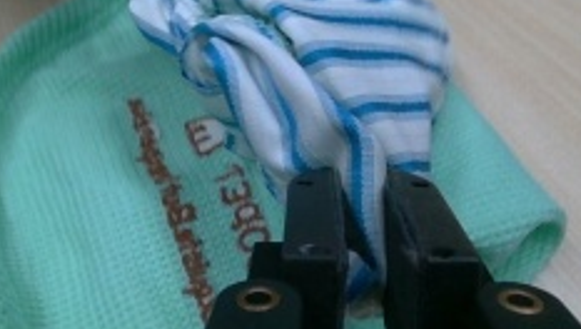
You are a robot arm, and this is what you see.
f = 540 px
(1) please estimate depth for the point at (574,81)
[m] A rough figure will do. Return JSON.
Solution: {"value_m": 0.18}
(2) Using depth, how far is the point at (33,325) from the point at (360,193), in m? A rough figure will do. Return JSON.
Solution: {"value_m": 0.09}
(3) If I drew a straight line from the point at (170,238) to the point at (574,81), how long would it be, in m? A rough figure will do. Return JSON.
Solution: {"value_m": 0.14}
